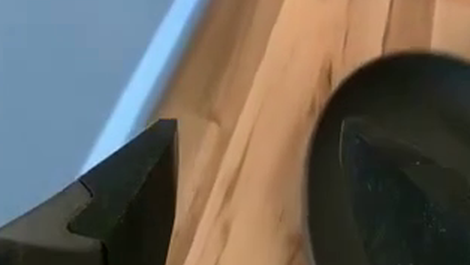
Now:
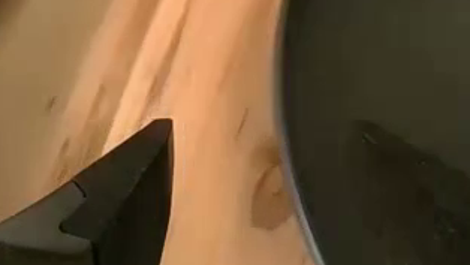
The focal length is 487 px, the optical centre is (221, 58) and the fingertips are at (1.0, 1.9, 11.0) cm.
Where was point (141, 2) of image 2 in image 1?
[220, 138]
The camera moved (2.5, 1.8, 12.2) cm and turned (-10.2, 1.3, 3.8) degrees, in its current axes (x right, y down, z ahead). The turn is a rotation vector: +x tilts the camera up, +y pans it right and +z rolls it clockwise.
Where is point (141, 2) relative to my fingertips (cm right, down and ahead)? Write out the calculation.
Same point in image 1: (220, 138)
Lens distortion: small
With the camera's turn undone = (220, 138) rotated by (10.2, -1.3, -3.8) degrees = (211, 51)
Parallax in x = 211 − 141 = 70 px
Pixels from centre = 211 − 221 = -10 px
Depth = (focal length × move right − pixels from centre × move ahead) / parallax = (487 × 2.5 − (-10) × 12.2) / 70 = (1217.5 − (-122)) / 70 = 1339.5 / 70 = 19.1 cm
Right of the camera = (x − centre x) × depth / focal length = (141 − 221) × 19.1 / 487 = -3.1 cm
Down from the camera = (y − centre y) × depth / focal length = (2 − 58) × 19.1 / 487 = -2.2 cm
Offset = (right, down, depth) − fingertips = (-3.1, -2.2, 19.1) − (1.0, 1.9, 11.0) = (-4.1, -4.1, 8.1) cm
If I closed now, would that point be between the fingertips? no
